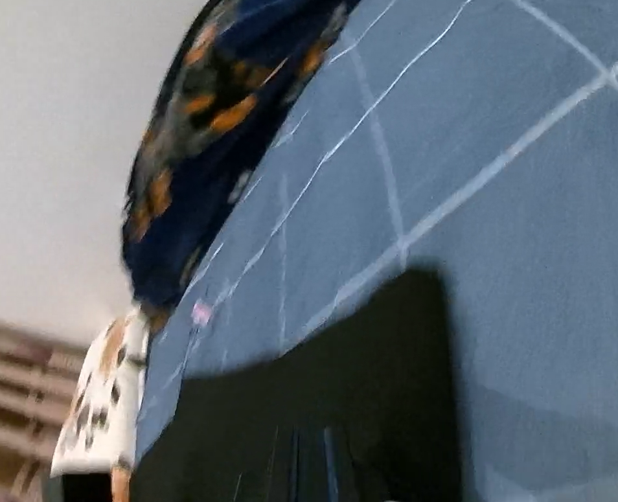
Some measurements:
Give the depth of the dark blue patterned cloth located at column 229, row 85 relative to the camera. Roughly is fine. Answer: About 0.43 m.
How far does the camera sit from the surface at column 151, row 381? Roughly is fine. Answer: Depth: 0.73 m.
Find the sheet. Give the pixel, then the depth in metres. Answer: column 598, row 229, 0.10 m
